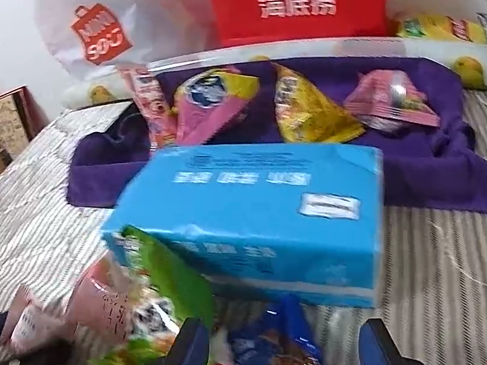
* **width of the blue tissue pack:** 3.6 inches.
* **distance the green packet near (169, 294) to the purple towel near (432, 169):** 7.1 inches.
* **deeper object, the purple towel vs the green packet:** The purple towel.
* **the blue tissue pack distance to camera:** 7.0 inches.
